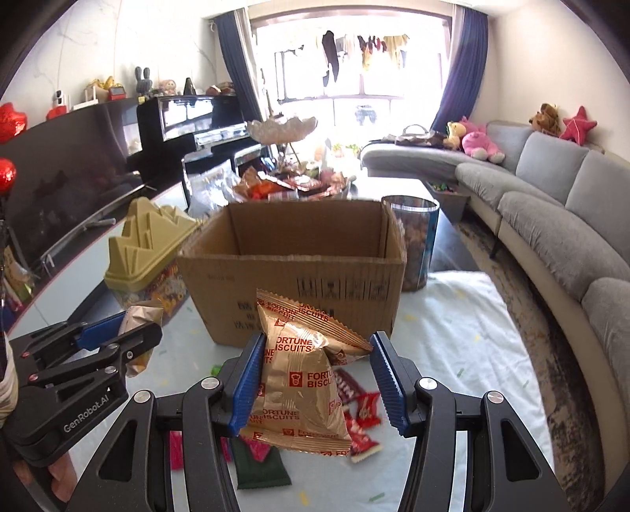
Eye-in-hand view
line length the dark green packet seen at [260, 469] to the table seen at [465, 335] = 31 cm
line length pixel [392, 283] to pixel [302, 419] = 14 cm
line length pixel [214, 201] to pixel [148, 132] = 148 cm
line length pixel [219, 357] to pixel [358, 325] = 19 cm
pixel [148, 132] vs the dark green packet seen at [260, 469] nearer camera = the dark green packet seen at [260, 469]
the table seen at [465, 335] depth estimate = 29 cm
